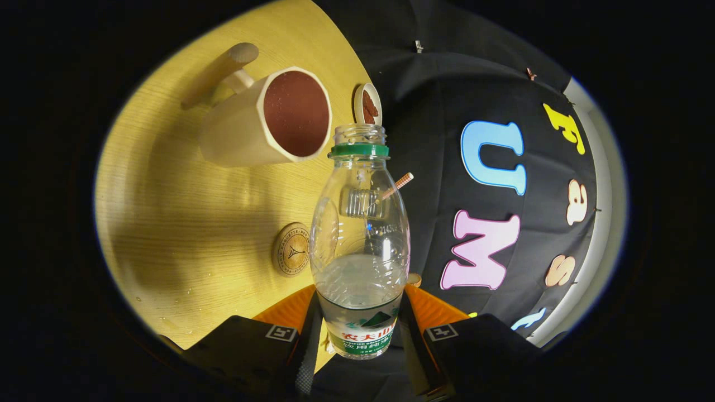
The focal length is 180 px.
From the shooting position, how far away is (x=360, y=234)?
92 millimetres

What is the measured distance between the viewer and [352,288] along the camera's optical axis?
0.308 feet

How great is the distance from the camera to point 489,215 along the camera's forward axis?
0.542 metres

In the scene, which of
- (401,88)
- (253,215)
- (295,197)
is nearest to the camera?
(253,215)

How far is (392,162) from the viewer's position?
25.85 inches

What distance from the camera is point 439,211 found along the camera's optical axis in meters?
0.600

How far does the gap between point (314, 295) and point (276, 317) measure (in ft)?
0.122

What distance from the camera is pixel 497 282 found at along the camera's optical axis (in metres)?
0.519

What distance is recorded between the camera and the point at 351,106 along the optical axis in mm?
435

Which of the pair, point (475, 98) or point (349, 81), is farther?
point (475, 98)

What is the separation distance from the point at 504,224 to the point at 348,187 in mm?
679

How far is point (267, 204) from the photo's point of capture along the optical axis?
0.761 feet

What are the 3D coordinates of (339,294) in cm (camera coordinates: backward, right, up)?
(-9.5, -1.4, -5.8)

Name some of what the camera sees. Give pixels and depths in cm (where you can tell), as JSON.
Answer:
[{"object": "light wooden table", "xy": [184, 212]}, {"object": "clear plastic bottle", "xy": [360, 240]}, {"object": "small round dish", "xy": [367, 104], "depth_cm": 49.3}, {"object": "round wooden coaster", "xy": [291, 249], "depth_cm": 26.1}, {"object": "striped straw", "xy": [397, 186]}, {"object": "cream faceted cup", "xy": [268, 120]}]

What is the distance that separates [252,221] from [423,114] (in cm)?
72.1

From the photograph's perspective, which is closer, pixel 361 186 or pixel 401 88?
pixel 361 186

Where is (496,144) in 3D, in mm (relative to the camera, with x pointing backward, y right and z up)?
(-524, 511, 279)

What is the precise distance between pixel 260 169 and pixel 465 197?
0.611 meters
